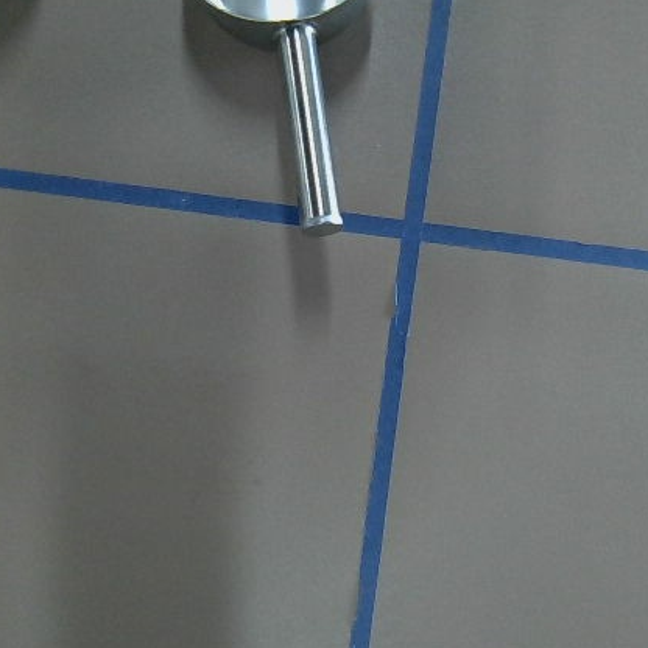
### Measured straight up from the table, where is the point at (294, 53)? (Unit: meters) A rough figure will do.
0.05 metres

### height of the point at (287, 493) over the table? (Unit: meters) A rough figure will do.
0.00 metres

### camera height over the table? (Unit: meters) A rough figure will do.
0.37 metres

